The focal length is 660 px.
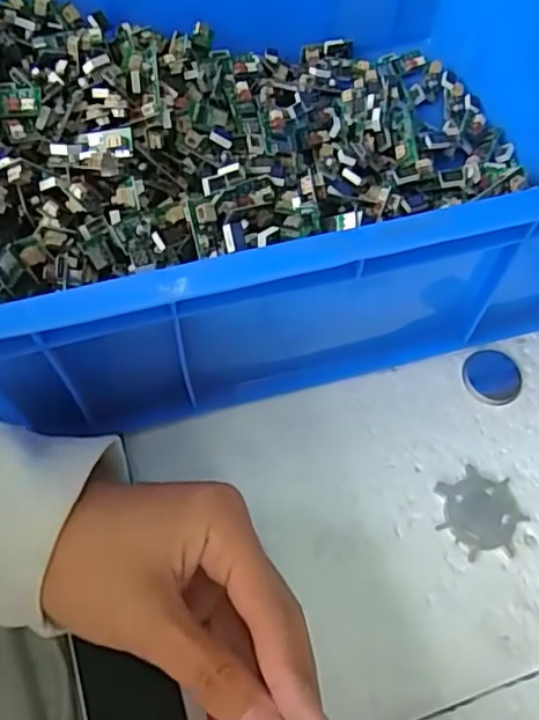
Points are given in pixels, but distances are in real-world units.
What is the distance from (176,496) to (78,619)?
5.6cm

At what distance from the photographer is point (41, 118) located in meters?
0.314

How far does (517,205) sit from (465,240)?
0.025m

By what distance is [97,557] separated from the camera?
254 mm

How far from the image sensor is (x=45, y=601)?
0.838 ft

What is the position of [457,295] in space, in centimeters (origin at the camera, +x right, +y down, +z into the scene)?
(8.9, -3.4, 31.8)

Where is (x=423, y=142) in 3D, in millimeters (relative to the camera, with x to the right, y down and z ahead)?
(92, -134, 387)

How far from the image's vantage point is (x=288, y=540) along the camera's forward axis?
1.071 feet

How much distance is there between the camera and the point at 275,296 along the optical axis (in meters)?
0.262

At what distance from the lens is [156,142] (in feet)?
1.067

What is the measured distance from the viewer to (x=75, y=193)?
0.906 feet

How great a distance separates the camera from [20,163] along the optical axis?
10.76 inches

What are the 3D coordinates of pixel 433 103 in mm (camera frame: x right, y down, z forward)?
(110, -177, 432)

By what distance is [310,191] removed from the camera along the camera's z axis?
327mm
